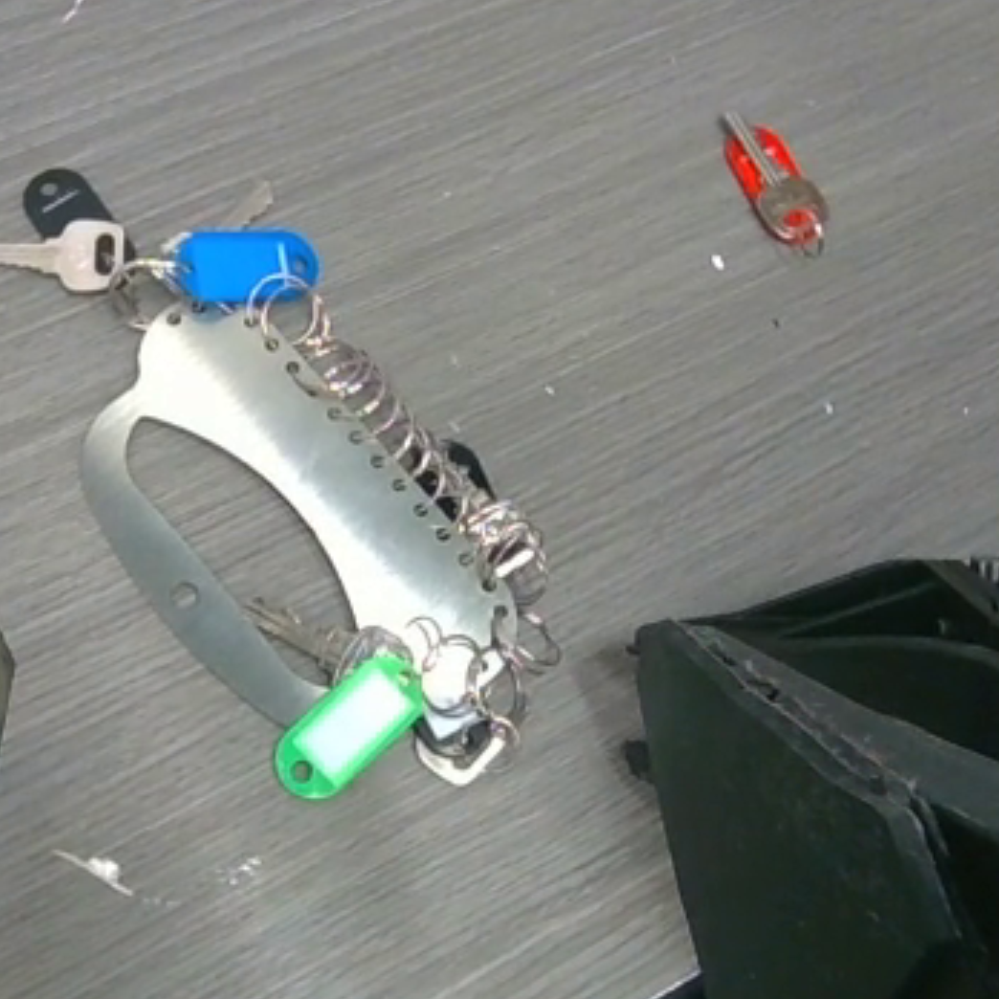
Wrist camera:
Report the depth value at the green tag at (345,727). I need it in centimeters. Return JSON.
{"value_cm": 31.5}

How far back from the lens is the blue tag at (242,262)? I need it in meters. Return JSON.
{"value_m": 0.351}

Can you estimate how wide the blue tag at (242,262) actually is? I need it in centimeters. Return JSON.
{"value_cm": 2.3}

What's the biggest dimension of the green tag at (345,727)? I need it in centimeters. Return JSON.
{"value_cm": 4.7}

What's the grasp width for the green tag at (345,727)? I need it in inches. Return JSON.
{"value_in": 0.9}

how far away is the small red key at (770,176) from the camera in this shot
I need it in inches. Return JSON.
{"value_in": 15.6}

